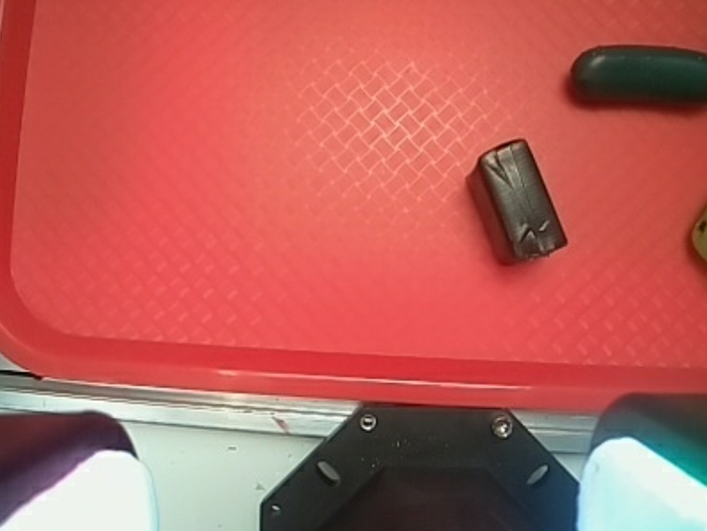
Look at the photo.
Q: Find the depth of the point at (519,199).
A: 22.9 cm
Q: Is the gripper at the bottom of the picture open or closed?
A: The gripper is open, with its two fingers spread apart.
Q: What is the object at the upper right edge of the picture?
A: A dark green, rounded, elongated object
Q: What distance separates the point at (652,74) from the camera?
A: 24.8 cm
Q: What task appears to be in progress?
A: Possibly picking up objects from a tray
Q: At what distance from the camera does the point at (303,331) appear?
A: 27.4 cm
